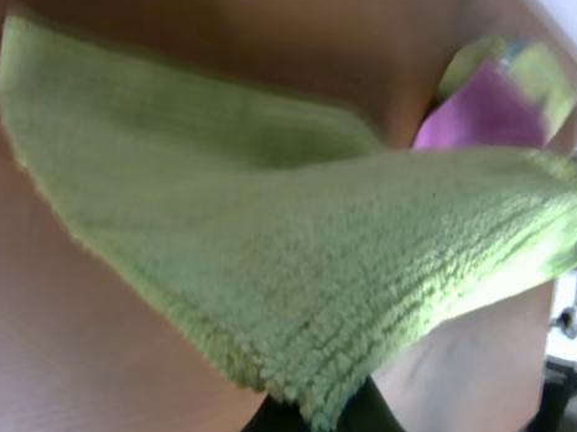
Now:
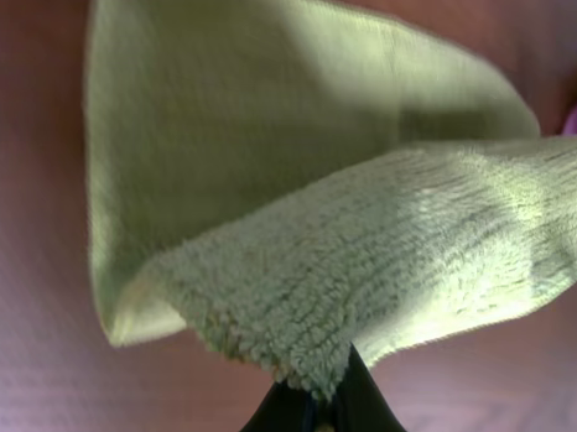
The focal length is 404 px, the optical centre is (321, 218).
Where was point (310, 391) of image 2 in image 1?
on the gripper
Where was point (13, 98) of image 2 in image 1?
out of view
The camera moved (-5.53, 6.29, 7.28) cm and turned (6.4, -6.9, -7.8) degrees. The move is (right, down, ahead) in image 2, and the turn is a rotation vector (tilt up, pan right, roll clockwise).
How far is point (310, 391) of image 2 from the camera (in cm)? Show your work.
Same point in image 1: it moves with the camera, so can't triangulate
Depth by eye: about 7.0 cm
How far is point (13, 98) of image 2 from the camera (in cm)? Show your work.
Same point in image 1: out of view, so can't triangulate
Depth by eye: about 13.4 cm
